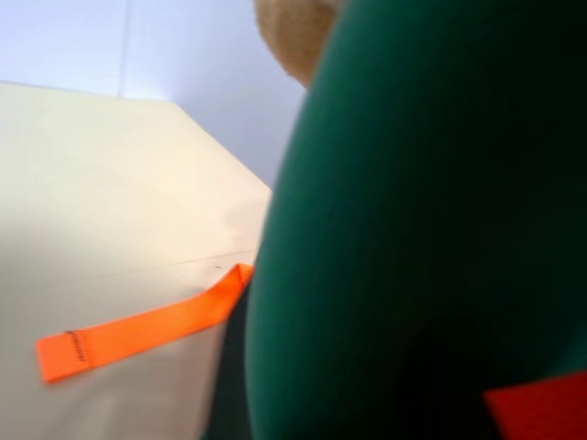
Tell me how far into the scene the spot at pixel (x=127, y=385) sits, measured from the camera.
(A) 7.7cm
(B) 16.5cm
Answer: B
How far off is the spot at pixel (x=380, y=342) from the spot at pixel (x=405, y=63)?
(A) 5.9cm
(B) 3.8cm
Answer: B
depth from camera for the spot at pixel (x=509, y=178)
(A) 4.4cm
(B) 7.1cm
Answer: A
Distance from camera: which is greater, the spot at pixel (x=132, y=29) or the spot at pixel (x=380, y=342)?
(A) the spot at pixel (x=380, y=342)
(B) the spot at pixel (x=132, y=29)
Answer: B
